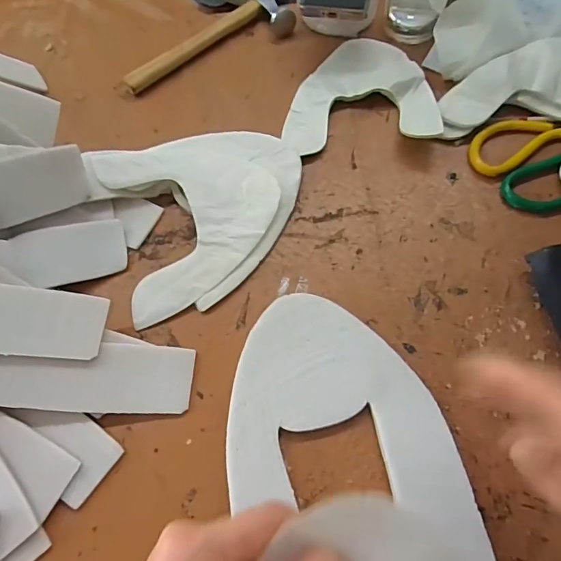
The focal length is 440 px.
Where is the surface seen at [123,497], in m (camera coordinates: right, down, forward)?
(-0.124, 0.172, 0.347)

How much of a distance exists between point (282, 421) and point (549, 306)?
0.796 feet

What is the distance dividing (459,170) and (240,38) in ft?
1.067

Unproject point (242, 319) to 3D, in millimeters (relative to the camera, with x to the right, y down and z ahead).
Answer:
(-35, 35, 401)

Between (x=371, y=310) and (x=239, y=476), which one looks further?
(x=371, y=310)

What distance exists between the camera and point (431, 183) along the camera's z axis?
44.7cm

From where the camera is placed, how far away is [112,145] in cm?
49.3

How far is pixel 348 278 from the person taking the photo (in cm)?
41.2

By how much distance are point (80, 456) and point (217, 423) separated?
0.363 feet

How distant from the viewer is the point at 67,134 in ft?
1.623

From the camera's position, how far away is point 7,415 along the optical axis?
356 mm

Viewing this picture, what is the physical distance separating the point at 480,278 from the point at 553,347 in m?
0.082

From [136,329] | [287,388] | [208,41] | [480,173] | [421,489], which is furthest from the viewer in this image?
[208,41]

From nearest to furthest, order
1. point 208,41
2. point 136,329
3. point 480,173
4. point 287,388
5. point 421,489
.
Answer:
point 421,489 → point 287,388 → point 136,329 → point 480,173 → point 208,41

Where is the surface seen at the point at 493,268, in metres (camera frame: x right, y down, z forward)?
(0.196, -0.011, 0.404)

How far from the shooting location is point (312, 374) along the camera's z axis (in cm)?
36.5

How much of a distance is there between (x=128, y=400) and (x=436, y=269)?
0.297 m

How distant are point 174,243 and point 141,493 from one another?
0.227m

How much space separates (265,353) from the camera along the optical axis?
374mm

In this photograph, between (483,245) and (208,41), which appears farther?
(208,41)

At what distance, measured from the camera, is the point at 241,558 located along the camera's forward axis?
183mm

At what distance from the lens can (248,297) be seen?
41.0 centimetres

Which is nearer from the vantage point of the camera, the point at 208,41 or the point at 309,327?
the point at 309,327
